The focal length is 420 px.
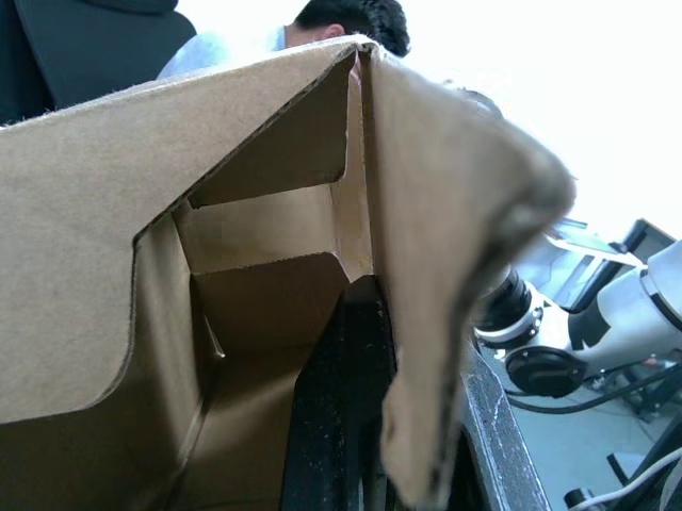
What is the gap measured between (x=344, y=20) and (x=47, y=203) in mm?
1049

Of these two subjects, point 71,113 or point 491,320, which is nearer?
point 71,113

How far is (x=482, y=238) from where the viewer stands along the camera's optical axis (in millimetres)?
42

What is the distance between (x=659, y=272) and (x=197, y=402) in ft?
1.054

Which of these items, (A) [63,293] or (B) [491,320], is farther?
(B) [491,320]

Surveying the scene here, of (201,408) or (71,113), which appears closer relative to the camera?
(71,113)

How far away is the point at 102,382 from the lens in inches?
2.03

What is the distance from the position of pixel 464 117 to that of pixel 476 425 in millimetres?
44

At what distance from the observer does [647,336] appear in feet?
0.997

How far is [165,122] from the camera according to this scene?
53 millimetres

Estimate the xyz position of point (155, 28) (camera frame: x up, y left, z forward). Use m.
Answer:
(0.490, 0.406, 0.902)

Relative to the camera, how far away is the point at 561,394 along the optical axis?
35.1 cm

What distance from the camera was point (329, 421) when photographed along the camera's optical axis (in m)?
0.061

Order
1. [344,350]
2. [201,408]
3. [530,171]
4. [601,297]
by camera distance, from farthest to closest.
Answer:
[601,297] → [201,408] → [344,350] → [530,171]

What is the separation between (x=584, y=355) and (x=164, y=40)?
0.980 metres

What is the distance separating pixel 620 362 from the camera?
1.066 ft

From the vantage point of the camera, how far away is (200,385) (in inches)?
5.50

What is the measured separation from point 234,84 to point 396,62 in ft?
0.077

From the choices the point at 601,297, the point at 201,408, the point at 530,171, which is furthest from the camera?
the point at 601,297

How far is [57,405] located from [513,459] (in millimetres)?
61

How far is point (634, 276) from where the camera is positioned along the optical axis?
314 mm

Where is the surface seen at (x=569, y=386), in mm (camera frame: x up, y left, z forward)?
(-111, -189, 345)

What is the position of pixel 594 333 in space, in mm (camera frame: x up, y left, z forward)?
(-64, -201, 331)
